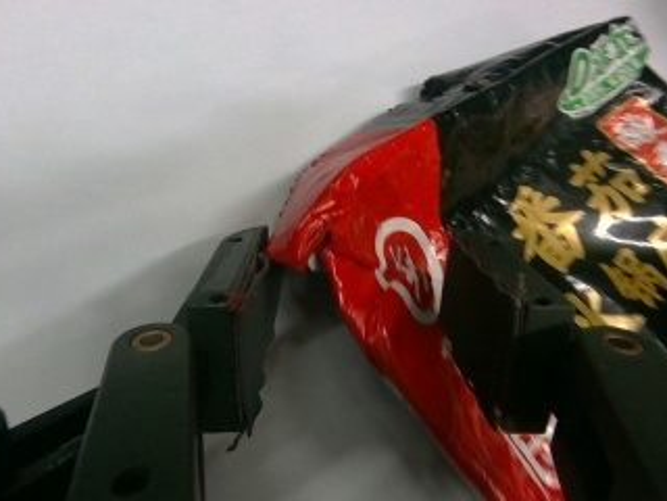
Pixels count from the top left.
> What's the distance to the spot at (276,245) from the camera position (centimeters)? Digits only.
8.1
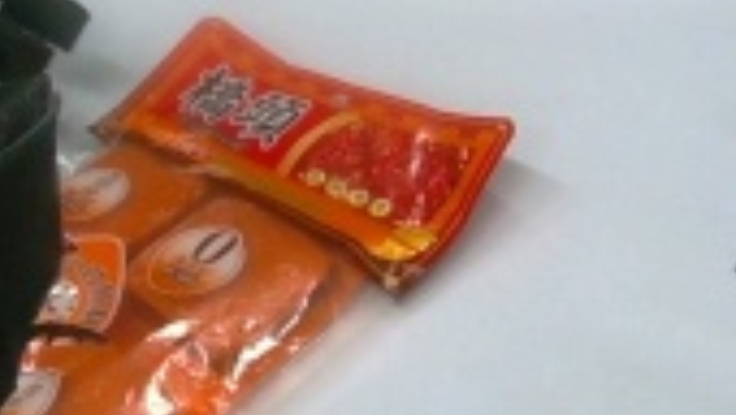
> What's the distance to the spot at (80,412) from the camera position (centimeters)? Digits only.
31.0
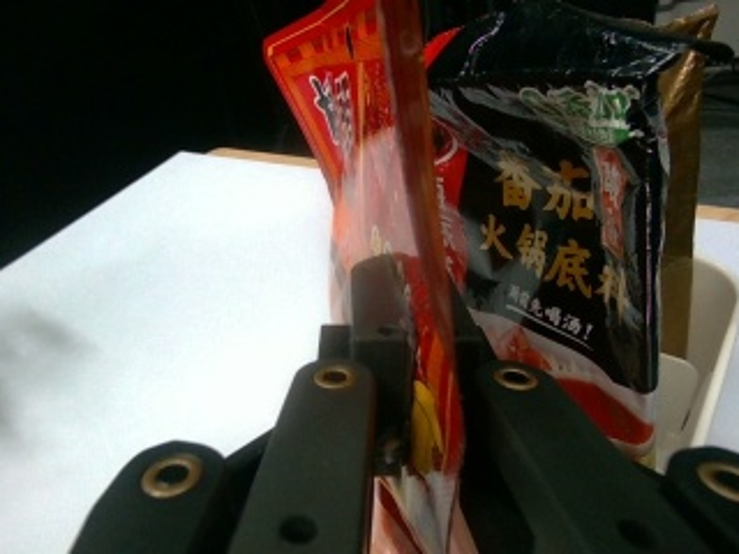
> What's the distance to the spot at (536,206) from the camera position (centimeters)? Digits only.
17.0
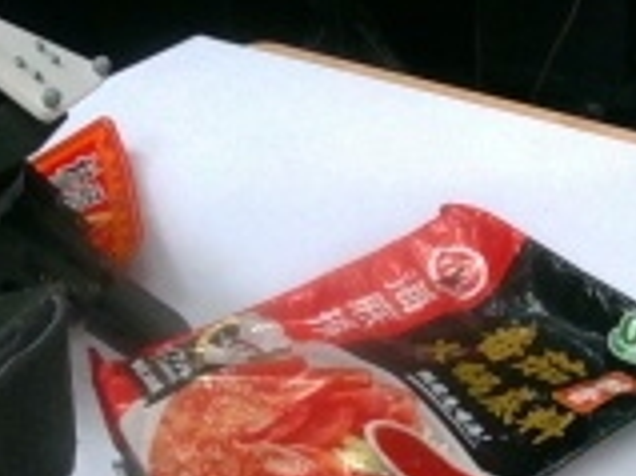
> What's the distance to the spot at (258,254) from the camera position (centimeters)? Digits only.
45.6
